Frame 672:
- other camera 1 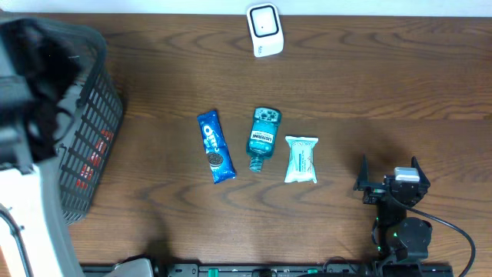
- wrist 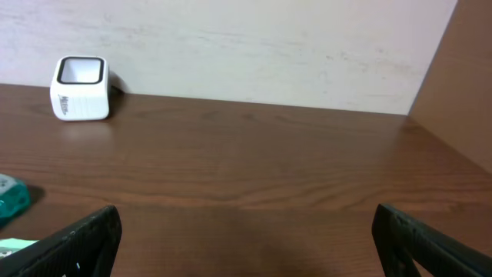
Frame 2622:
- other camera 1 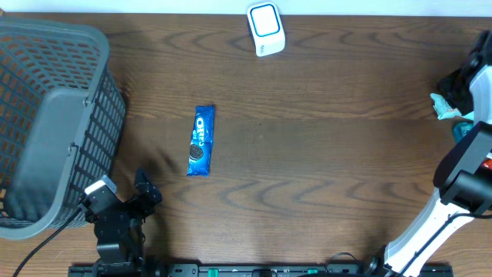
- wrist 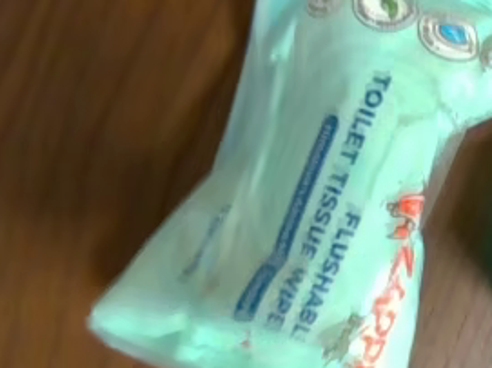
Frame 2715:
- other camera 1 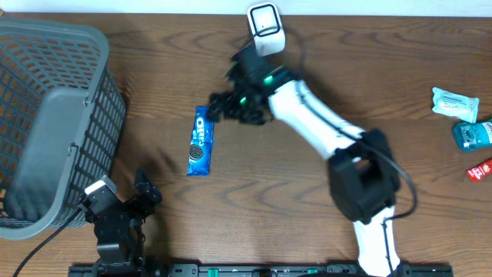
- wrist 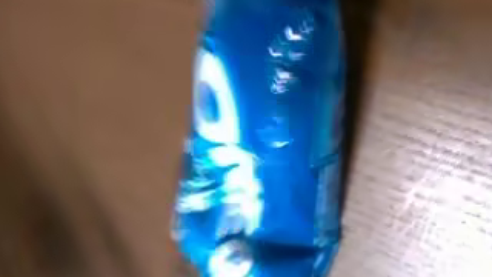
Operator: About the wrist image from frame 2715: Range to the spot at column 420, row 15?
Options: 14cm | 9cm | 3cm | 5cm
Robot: 14cm
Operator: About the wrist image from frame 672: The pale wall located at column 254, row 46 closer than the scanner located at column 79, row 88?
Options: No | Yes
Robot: No
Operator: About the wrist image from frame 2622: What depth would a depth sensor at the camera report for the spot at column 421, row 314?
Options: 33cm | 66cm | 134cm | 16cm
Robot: 16cm
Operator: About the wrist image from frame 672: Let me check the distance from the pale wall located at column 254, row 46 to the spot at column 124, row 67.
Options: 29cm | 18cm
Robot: 29cm
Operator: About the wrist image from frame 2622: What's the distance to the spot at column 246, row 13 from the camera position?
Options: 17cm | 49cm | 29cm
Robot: 17cm
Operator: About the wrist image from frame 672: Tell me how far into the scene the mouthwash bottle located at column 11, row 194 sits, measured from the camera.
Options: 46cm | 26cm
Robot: 26cm
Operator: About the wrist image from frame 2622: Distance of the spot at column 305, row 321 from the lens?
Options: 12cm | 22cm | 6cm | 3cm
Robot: 12cm
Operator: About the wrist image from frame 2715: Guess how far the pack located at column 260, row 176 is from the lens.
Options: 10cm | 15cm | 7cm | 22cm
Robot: 15cm
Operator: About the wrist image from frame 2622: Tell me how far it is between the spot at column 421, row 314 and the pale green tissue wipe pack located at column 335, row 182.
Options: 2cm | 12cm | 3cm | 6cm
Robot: 6cm
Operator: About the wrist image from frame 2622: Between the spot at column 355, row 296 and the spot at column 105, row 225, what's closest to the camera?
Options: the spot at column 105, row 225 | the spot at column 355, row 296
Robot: the spot at column 355, row 296
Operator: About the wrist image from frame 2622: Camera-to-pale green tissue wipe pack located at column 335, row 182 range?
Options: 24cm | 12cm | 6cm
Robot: 12cm
